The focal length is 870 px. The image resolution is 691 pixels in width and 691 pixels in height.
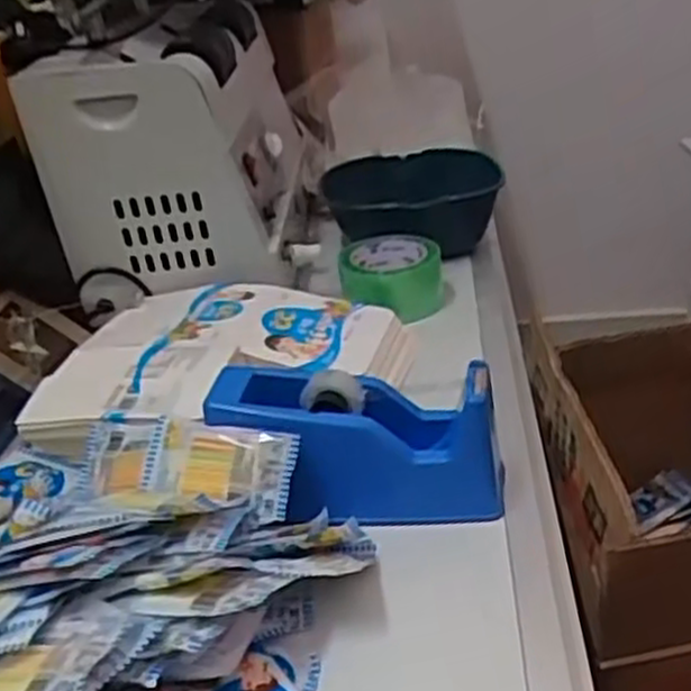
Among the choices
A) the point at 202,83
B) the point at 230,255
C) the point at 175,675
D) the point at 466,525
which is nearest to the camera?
the point at 175,675

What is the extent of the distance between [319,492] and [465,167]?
58.4 centimetres

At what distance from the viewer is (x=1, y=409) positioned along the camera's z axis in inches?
32.60

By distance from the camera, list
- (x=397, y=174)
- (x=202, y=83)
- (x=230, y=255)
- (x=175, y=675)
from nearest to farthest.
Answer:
1. (x=175, y=675)
2. (x=202, y=83)
3. (x=230, y=255)
4. (x=397, y=174)

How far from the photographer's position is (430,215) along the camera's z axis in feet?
3.315

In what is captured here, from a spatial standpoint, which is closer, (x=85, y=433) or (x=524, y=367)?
(x=85, y=433)

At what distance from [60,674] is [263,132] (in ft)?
2.600

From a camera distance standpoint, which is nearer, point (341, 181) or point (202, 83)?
point (202, 83)

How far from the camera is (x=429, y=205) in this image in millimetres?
1011

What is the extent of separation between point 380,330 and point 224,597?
0.418m

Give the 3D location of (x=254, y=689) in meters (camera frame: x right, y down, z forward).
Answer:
(-0.050, 0.189, 0.466)

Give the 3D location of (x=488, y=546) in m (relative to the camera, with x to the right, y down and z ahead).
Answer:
(0.101, 0.142, 0.597)

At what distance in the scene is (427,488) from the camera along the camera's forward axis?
1.930 feet

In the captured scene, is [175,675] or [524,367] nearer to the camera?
[175,675]

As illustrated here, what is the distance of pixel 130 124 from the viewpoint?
33.61 inches

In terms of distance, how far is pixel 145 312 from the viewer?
2.887 feet

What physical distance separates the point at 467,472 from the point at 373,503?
6.8 centimetres

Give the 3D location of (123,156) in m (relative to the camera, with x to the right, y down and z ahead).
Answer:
(-0.206, -0.172, 0.874)

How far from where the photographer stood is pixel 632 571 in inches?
22.02

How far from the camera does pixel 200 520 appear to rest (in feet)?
1.729

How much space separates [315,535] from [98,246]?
1.618 feet

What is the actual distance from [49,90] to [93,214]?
0.382 ft

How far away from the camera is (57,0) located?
826mm
